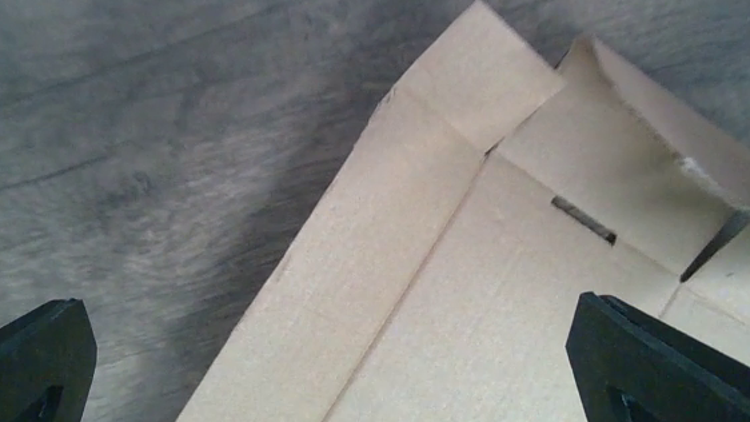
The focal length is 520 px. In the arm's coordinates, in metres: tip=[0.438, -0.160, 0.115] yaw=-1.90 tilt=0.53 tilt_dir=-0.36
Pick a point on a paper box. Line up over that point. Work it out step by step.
Paper box: pixel (507, 186)
Going straight down, the gripper lands at: (326, 261)
Error right in the image ≈ 0.072 m
Error up in the image ≈ 0.026 m
Image right, in the arm's axes = (cos(yaw), sin(yaw)) = (cos(-1.90), sin(-1.90)) = (-0.323, -0.946)
Image up, in the arm's axes = (-sin(yaw), cos(yaw)) = (0.946, -0.323)
Move = error right × image right + error up × image up = 0.072 × (-0.323, -0.946) + 0.026 × (0.946, -0.323) = (0.001, -0.077) m
New position = tip + move = (0.438, -0.160) + (0.001, -0.077) = (0.439, -0.237) m
Distance to move = √(0.001² + (-0.077)²) = 0.077 m
Lined up already (within 0.02 m)? 0.077 ≥ 0.02, so no
